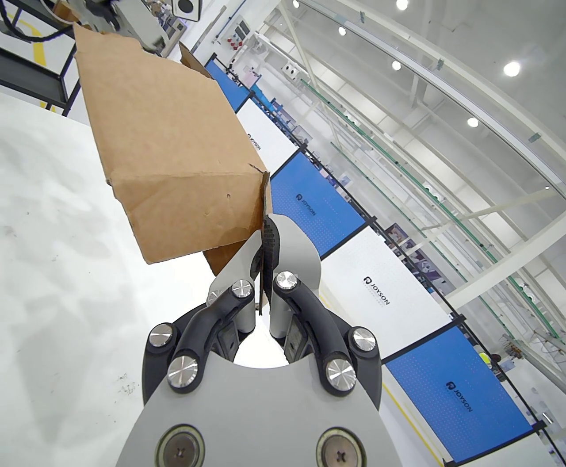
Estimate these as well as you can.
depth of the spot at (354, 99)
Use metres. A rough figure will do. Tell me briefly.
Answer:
The camera is 4.4 m from the spot at (354, 99).
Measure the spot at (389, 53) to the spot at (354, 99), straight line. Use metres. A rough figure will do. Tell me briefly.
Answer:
About 1.5 m, straight-line.
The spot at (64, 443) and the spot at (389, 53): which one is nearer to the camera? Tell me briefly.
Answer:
The spot at (64, 443), by the look of it.
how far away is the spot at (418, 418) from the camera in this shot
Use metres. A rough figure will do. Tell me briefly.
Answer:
Somewhere near 2.3 m.
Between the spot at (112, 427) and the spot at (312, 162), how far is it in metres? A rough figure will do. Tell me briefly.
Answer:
The distance is about 3.1 m.
